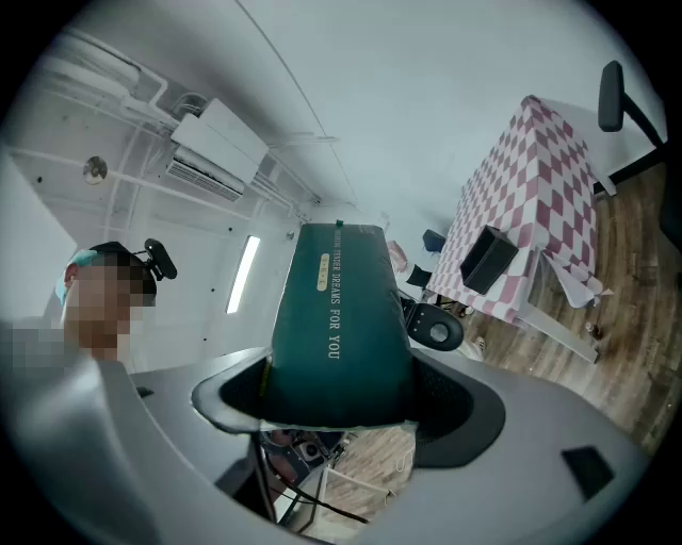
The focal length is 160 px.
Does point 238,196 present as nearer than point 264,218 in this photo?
Yes

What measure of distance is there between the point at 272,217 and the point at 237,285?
130.3 centimetres

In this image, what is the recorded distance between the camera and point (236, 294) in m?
2.024

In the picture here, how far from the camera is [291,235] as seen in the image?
271.3 cm

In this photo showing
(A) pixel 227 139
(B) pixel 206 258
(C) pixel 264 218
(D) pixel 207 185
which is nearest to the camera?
(A) pixel 227 139

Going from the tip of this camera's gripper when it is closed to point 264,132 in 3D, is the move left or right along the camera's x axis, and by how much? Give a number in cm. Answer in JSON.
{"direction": "left", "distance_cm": 91.3}

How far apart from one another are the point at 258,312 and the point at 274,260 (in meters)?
1.206

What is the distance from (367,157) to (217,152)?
1.450 meters

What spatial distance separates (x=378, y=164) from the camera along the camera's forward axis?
146.7 cm

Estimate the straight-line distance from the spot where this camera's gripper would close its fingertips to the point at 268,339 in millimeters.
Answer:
4359

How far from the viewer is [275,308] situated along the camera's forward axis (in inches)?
140.82

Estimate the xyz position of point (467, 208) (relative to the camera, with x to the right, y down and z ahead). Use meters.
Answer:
(0.904, -0.450, 0.926)

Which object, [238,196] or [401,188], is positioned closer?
[238,196]

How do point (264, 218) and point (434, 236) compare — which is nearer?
point (434, 236)

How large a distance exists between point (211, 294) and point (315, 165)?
101.69 inches

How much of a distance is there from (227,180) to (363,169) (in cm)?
151.0

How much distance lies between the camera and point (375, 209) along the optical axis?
109.30 inches

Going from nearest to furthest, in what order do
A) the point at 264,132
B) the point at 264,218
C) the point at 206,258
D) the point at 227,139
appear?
the point at 227,139
the point at 264,132
the point at 206,258
the point at 264,218

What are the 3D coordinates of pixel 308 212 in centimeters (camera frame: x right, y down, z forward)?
(-66.3, -122.5, 319.5)

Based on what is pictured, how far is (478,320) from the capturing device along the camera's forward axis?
4.324ft

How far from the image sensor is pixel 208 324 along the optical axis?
7.574 ft

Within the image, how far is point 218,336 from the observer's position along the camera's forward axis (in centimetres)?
255.9

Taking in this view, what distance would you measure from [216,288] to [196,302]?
40.3 cm

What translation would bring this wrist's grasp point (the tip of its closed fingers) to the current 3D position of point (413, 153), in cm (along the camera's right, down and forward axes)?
(62.1, -103.4, 98.9)

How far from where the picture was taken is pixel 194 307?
6.597 ft

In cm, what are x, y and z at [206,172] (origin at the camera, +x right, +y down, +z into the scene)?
(-127.8, -93.7, 111.9)

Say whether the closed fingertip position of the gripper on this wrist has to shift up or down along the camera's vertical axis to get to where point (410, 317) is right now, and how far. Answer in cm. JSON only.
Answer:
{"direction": "down", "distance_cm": 29.5}
